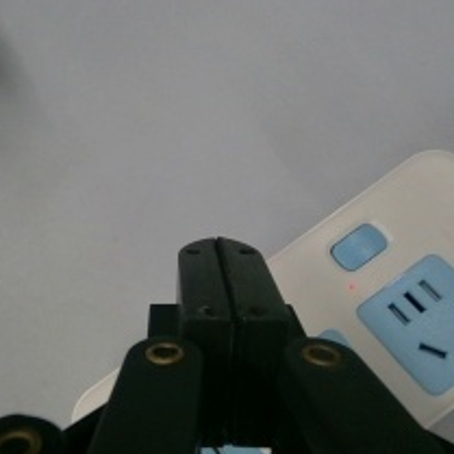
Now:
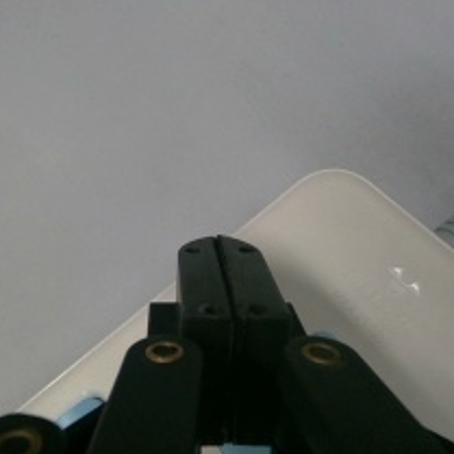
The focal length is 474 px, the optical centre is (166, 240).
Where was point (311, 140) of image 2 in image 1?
[402, 133]
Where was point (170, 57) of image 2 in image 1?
[285, 63]
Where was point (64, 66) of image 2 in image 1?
[194, 63]
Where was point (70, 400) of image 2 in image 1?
hidden
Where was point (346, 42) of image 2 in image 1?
[429, 62]
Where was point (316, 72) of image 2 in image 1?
[405, 83]
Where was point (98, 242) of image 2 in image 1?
[235, 199]
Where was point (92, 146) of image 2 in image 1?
[224, 127]
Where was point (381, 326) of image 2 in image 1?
out of view
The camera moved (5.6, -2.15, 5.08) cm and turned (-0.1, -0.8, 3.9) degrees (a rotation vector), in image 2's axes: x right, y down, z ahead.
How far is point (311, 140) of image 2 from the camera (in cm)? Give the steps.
Same point in image 1: (402, 133)
Lens distortion: small
With the camera's turn undone = (402, 133) rotated by (0.1, 0.8, -3.9) degrees = (402, 115)
Parallax in x = 402 - 311 = 91 px
Pixels from centre = 402 - 166 = 236 px
Depth = (focal length * move right - pixels from centre * move ahead) / parallax = (474 * 5.6 - 236 * 5.08) / 91 = (2654.4 - 1198.88) / 91 = 1455.52 / 91 = 16.0 cm
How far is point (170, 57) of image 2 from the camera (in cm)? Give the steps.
Same point in image 1: (285, 63)
Lens distortion: small
With the camera's turn undone = (285, 63) rotated by (0.1, 0.8, -3.9) degrees = (280, 54)
Parallax in x = 280 - 170 = 110 px
Pixels from centre = 280 - 166 = 114 px
Depth = (focal length * move right - pixels from centre * move ahead) / parallax = (474 * 5.6 - 114 * 5.08) / 110 = (2654.4 - 579.12) / 110 = 2075.28 / 110 = 18.9 cm
